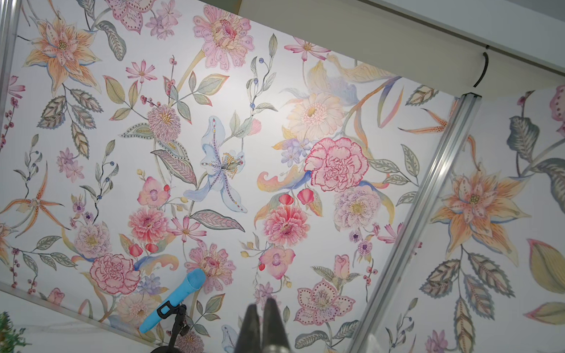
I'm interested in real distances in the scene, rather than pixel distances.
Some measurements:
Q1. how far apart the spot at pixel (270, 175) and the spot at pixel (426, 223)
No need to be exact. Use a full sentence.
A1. Measured point to point, the spot at pixel (270, 175) and the spot at pixel (426, 223) are 17 inches apart.

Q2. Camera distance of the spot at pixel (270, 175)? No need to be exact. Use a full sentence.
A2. The estimated depth of the spot at pixel (270, 175) from the camera is 27 inches.

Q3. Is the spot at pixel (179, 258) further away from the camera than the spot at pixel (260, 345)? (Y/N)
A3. Y

